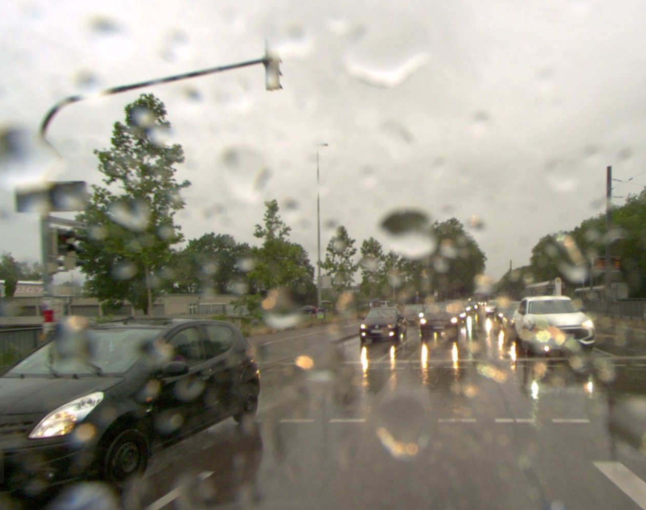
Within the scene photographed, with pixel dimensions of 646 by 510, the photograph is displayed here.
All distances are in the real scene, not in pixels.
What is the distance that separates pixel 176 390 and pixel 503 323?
66.1 feet

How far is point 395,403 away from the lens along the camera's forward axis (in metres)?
7.49

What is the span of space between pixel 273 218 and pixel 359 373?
1870cm

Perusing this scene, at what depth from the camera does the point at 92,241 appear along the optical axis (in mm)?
16905

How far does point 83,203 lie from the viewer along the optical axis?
10.8 m

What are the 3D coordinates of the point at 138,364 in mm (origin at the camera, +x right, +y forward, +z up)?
(-2090, 5948, -1327)

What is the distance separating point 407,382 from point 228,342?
4.59m

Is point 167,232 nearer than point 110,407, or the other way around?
point 110,407

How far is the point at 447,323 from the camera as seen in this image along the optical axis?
21.1m

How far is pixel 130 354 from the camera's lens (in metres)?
6.08

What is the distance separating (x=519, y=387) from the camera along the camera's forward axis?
8.26 metres

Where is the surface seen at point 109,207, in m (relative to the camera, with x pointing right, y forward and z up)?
(-6.80, 17.67, 1.44)

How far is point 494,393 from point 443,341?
524 inches

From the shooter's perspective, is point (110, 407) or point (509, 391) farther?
point (509, 391)

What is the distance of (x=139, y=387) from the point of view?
4.58 meters

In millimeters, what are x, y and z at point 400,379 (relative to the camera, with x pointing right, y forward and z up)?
(1694, 9675, -2668)

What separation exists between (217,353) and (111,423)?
228cm

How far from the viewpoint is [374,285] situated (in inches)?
2053

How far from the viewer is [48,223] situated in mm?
10937

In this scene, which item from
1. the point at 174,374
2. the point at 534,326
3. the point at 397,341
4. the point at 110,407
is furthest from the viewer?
the point at 397,341

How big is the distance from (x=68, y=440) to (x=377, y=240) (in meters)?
50.3

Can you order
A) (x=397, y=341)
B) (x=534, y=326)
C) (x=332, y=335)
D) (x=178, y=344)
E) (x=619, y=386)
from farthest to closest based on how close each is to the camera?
(x=332, y=335) > (x=397, y=341) > (x=534, y=326) > (x=619, y=386) > (x=178, y=344)

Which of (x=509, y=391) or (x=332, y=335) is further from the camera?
(x=332, y=335)
